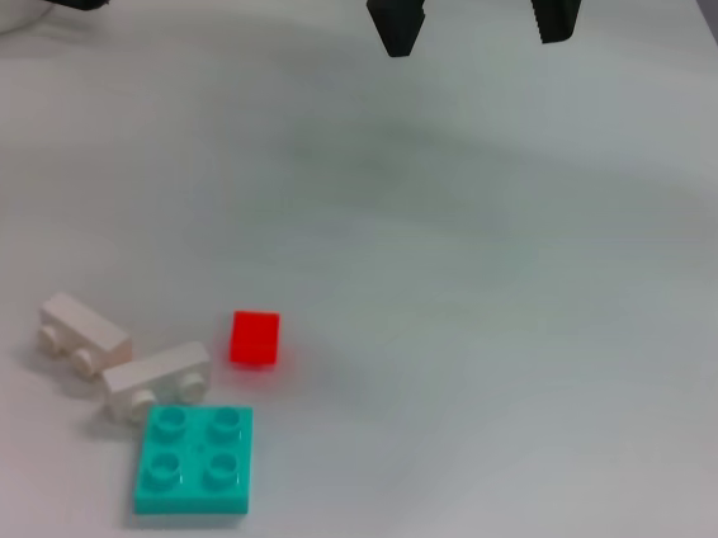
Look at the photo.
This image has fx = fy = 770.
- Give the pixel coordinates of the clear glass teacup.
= Clear glass teacup not found.
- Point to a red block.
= (255, 338)
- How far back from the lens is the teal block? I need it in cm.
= 22.4
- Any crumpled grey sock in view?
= No.
